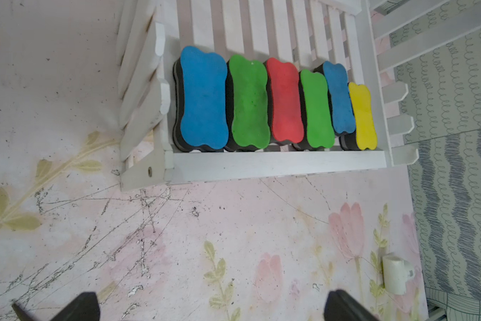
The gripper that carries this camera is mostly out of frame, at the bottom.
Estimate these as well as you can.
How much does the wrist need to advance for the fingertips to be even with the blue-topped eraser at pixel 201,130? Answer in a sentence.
The approach-axis offset between the TCP and the blue-topped eraser at pixel 201,130 is 0.102m.
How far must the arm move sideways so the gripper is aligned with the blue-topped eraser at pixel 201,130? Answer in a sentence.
To line the gripper up with the blue-topped eraser at pixel 201,130, it needs to move 0.008m left.
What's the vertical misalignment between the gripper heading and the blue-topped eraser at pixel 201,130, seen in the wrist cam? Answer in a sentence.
In the wrist view, the vertical jog that puts the tool tip in line with the blue-topped eraser at pixel 201,130 is 0.034m up.
